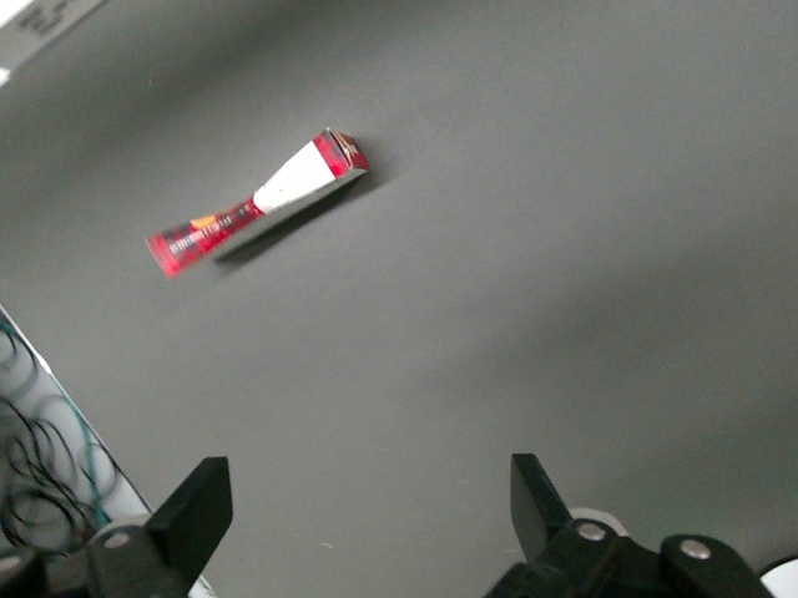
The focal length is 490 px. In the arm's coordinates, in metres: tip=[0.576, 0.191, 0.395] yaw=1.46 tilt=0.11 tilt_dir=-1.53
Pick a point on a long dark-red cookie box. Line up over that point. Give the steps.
Long dark-red cookie box: pixel (259, 204)
Where the gripper would land: (427, 289)
Error right in the image ≈ -0.146 m
Error up in the image ≈ 0.092 m
Image right, in the arm's axes = (cos(yaw), sin(yaw)) = (cos(1.46), sin(1.46)) = (0.111, 0.994)
Image up, in the arm's axes = (-sin(yaw), cos(yaw)) = (-0.994, 0.111)
Move = error right · image right + error up · image up = -0.146 · (0.111, 0.994) + 0.092 · (-0.994, 0.111) = (-0.108, -0.135) m
Goal = tip + move = (0.576, 0.191) + (-0.108, -0.135) = (0.468, 0.056) m
Length of the move = √((-0.108)² + (-0.135)²) = 0.173 m
Lined up before the move (within 0.02 m)? 0.173 ≥ 0.02, so no
